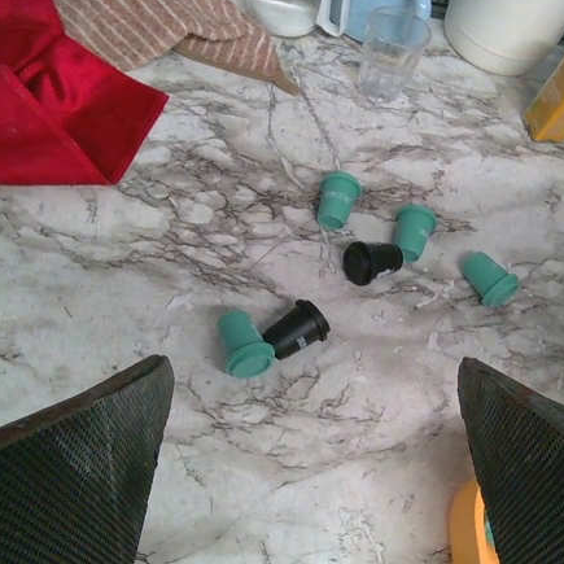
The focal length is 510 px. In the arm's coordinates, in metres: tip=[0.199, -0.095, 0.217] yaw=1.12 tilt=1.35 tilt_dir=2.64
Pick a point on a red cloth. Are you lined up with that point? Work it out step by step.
Red cloth: at (12, 104)
Where the gripper would land if it went straight down: (241, 477)
Error right in the picture: about -0.190 m
Error up in the picture: about 0.249 m
Picture right, in the arm's axes = (cos(yaw), sin(yaw)) = (cos(1.12), sin(1.12)) = (0.436, 0.900)
Picture up, in the arm's axes = (-sin(yaw), cos(yaw)) = (-0.900, 0.436)
Move = error right * picture right + error up * picture up = -0.190 * (0.436, 0.900) + 0.249 * (-0.900, 0.436) = (-0.307, -0.062) m
Goal = tip + move = (0.199, -0.095) + (-0.307, -0.062) = (-0.108, -0.157) m
Distance to move = sqrt((-0.307)^2 + (-0.062)^2) = 0.313 m
Lined up (within 0.02 m)? 0.313 >= 0.02, so no
